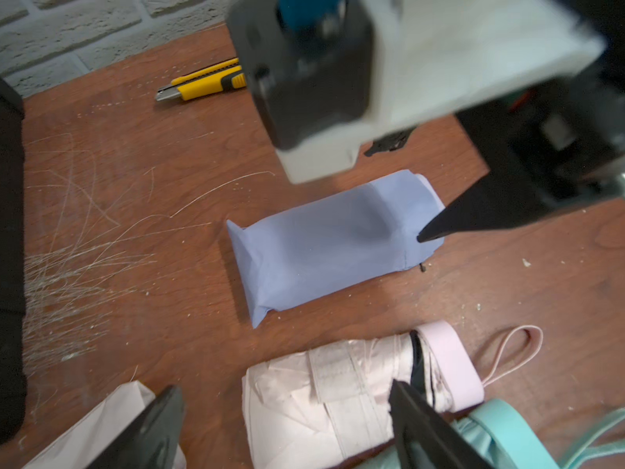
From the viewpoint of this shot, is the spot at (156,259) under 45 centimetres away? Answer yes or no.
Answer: yes
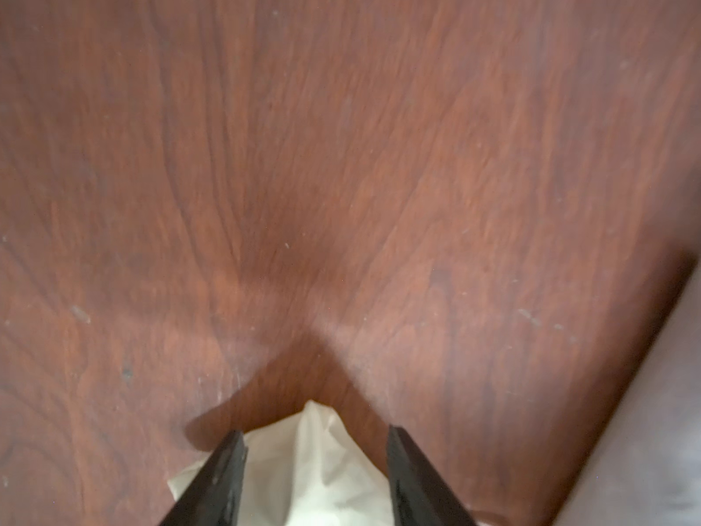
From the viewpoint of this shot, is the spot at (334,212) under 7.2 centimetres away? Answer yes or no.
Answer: no
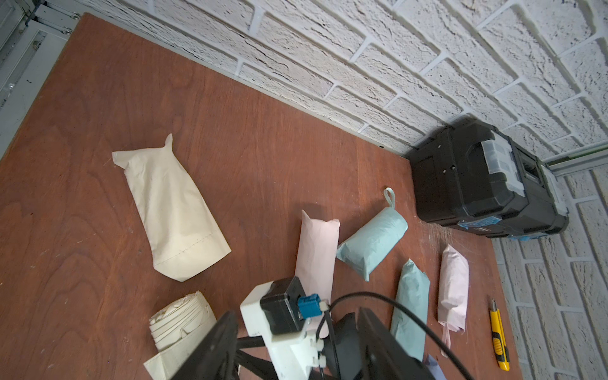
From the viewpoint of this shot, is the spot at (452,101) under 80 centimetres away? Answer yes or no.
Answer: yes
